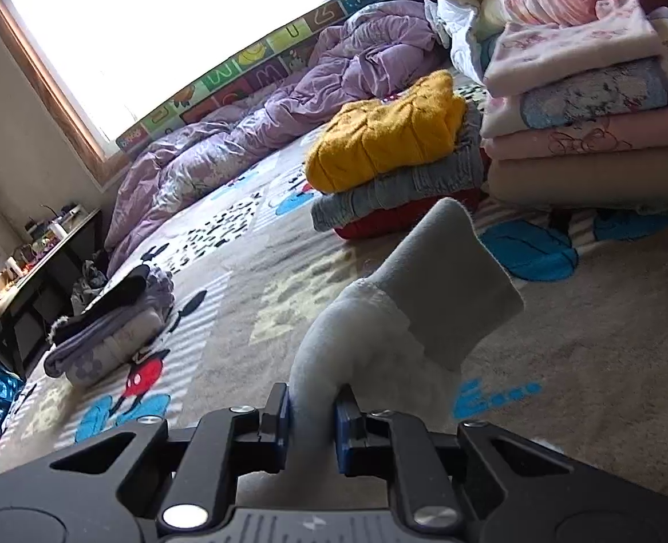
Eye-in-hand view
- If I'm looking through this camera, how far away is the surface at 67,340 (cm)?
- Roughly 61.9 centimeters
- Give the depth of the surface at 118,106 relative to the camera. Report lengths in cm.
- Roughly 177.4 centimeters
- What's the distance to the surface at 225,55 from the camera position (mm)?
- Roughly 1704 millimeters
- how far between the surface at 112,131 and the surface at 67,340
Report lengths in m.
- Roughly 1.591 meters
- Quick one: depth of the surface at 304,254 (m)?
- Roughly 0.606 meters
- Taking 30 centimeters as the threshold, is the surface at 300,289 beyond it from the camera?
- Yes
